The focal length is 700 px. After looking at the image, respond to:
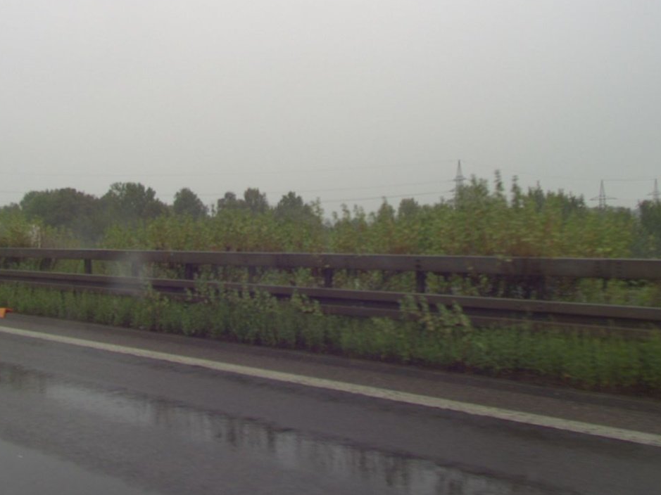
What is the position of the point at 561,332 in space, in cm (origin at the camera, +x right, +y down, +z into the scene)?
(213, 77, 684)

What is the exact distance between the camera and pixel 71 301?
11.5m

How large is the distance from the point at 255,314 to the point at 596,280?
411 cm

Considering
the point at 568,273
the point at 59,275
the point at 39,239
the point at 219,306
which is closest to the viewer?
the point at 568,273

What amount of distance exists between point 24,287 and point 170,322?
14.1ft

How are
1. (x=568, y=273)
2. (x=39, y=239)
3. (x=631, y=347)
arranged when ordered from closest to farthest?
(x=631, y=347) < (x=568, y=273) < (x=39, y=239)

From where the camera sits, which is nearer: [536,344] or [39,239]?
[536,344]

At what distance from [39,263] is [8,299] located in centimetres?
89

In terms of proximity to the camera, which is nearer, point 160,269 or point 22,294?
point 160,269

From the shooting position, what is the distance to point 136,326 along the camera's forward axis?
34.3 feet

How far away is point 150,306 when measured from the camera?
10.4 m

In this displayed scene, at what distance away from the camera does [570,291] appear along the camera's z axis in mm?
7663

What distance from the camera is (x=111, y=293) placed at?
36.0ft

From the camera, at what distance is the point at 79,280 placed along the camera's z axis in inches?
458

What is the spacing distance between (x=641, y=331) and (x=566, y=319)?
2.12 ft

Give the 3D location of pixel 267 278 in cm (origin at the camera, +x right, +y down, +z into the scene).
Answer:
(-89, 43, 982)

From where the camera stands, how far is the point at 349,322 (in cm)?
845

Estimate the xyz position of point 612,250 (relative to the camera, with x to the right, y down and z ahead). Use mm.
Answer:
(2889, 24, 7594)

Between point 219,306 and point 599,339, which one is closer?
point 599,339

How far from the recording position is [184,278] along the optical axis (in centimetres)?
1067

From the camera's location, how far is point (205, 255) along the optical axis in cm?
1230

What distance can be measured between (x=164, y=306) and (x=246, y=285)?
1604mm

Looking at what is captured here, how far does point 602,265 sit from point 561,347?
885 millimetres
